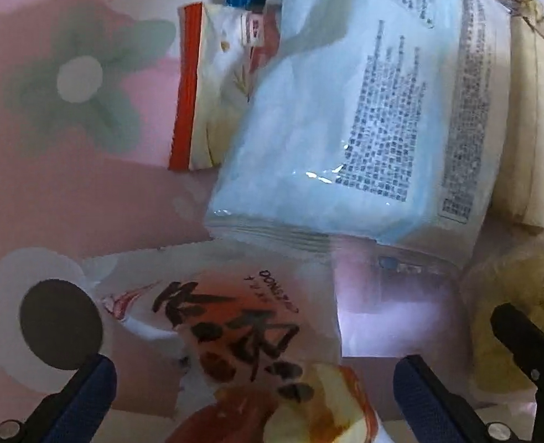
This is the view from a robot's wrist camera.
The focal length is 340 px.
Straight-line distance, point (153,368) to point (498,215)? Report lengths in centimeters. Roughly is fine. My estimate is 19 centimeters.
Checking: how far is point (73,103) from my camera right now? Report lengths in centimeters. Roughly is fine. It's about 13 centimeters away.
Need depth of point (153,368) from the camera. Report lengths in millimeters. Its depth is about 141 millimeters.
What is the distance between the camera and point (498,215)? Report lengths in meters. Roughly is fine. About 0.16 meters.
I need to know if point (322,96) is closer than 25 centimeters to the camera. yes
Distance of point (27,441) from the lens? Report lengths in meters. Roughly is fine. 0.05 meters or so.
